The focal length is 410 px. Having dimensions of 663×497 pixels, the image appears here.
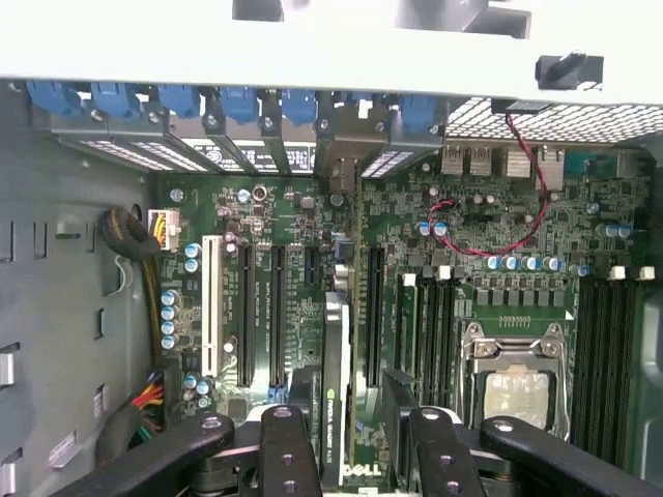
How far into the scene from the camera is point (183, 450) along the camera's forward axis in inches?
3.38

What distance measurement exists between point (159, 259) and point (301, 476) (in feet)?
0.676

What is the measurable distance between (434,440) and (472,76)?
0.094 m

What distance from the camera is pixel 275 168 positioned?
23.7 cm

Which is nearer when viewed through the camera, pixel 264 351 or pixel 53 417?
pixel 53 417

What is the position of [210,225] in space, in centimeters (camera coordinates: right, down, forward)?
(-7.5, -1.8, 25.6)

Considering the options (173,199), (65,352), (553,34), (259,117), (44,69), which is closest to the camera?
(44,69)

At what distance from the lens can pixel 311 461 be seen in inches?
3.24

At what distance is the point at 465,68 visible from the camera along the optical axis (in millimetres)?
110

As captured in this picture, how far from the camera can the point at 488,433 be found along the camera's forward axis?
0.316 ft

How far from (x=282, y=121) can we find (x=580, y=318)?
240 millimetres

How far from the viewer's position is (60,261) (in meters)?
0.166

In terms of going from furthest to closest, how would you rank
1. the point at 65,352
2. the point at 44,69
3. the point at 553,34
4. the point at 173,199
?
the point at 553,34
the point at 173,199
the point at 65,352
the point at 44,69

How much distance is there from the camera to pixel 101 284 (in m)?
0.200

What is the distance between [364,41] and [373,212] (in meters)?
0.158

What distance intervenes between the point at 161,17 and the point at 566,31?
292mm

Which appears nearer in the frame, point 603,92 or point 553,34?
point 603,92

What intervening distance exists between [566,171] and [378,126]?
0.581ft

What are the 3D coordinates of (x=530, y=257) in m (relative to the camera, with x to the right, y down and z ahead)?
(0.130, 0.003, 0.263)

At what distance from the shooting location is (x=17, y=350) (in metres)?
0.142

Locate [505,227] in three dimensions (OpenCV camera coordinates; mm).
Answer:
(114, -17, 267)

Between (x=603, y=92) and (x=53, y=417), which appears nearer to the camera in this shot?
(x=603, y=92)

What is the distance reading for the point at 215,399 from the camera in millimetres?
261
